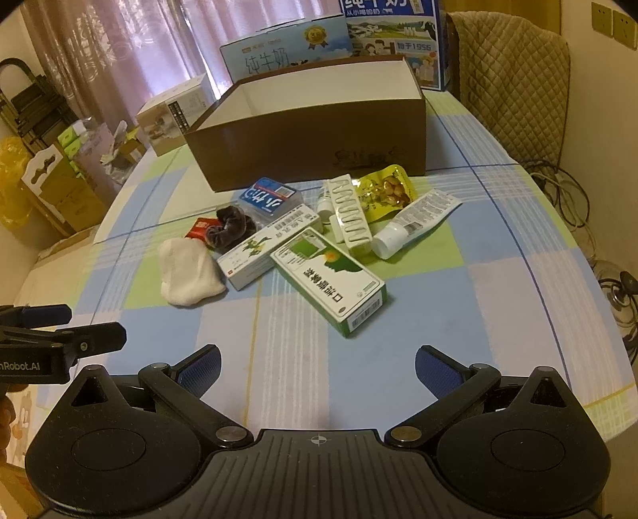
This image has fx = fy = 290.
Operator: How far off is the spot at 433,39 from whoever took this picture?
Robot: The camera is 444 millimetres from the spot at 433,39.
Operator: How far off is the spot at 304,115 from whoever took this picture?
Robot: The camera is 334 millimetres from the spot at 304,115.
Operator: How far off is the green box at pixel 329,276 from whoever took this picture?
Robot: The camera is 278 millimetres from the green box at pixel 329,276.
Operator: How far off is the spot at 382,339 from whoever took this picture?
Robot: The camera is 262 millimetres from the spot at 382,339.
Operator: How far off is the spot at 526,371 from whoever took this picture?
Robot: The camera is 207 millimetres from the spot at 526,371.
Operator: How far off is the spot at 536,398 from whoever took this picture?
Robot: The camera is 66 millimetres from the spot at 536,398.
